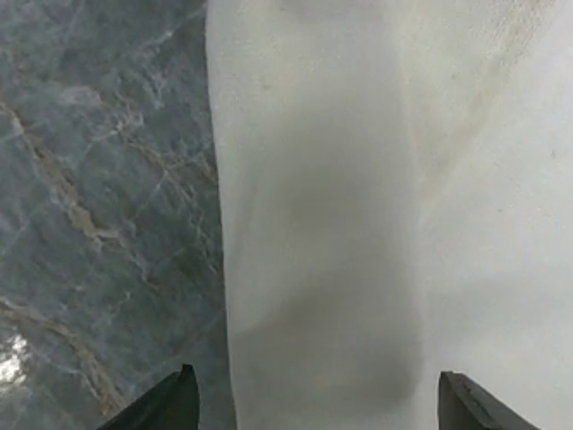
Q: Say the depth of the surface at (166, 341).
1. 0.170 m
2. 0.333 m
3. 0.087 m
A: 1
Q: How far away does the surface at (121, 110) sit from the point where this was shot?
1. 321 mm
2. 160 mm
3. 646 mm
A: 2
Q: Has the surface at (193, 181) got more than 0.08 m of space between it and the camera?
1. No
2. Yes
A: 2
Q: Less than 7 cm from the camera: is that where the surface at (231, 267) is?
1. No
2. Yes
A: 1
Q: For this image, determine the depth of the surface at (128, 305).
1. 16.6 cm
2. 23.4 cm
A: 1
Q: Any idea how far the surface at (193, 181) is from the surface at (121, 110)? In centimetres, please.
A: 2.3 cm
